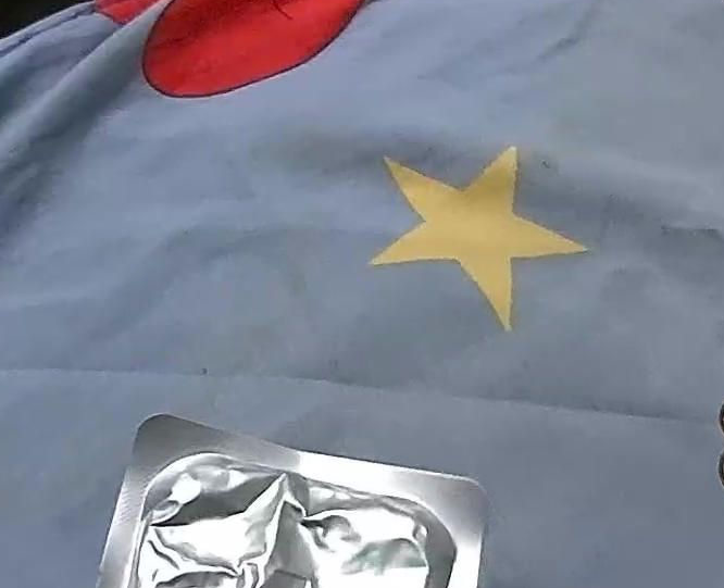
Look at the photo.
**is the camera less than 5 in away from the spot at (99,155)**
No.

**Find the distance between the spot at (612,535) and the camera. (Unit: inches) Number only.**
5.0

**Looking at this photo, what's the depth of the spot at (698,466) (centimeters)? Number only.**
13.7

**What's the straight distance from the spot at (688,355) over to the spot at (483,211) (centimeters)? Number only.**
6.2

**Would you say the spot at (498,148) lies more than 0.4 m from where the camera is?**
No.

